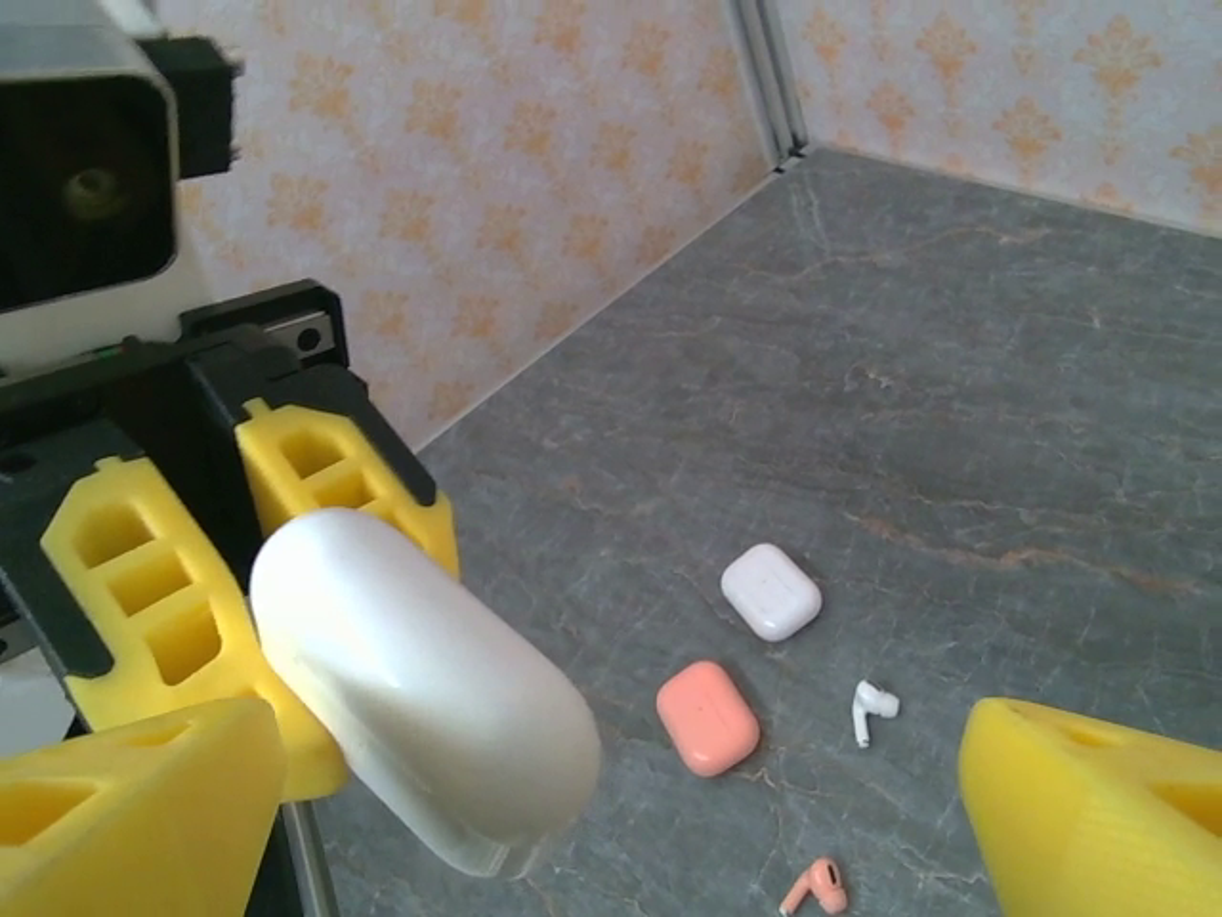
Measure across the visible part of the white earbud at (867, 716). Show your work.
Actual size ≈ 2.9 cm
Edge pixels: (855, 741), (882, 690)
Size in pixels = √((882 - 855)² + (741 - 690)²) = 58 px
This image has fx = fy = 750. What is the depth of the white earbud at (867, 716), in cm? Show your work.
Depth = focal length × actual size / size in pixels = 750 × 2.9 / 58 = 37.5 cm
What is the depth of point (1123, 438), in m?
0.43
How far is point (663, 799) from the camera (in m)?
0.40
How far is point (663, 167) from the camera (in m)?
0.80
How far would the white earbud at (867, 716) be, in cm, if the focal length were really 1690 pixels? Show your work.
Depth = focal length × actual size / size in pixels = 1690 × 2.9 / 58 = 84.5 cm
